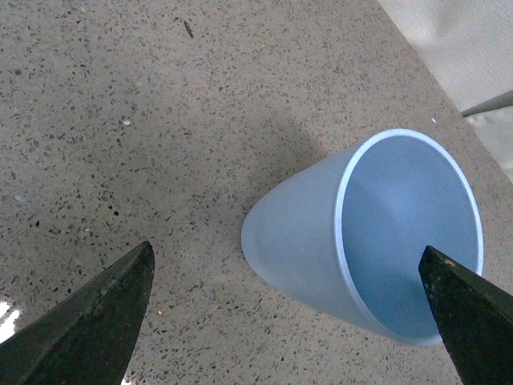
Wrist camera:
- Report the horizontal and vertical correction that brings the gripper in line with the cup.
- Right 1.4 cm, up 0.9 cm.
